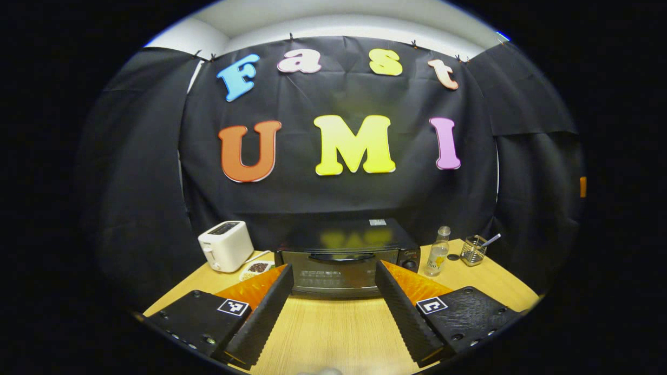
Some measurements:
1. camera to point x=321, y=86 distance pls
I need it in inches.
26.4
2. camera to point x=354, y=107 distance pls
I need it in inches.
27.2
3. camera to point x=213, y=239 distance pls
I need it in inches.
16.8
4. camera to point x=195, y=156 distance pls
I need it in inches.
24.3
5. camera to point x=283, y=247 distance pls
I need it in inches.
13.7
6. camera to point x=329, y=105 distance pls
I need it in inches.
26.9
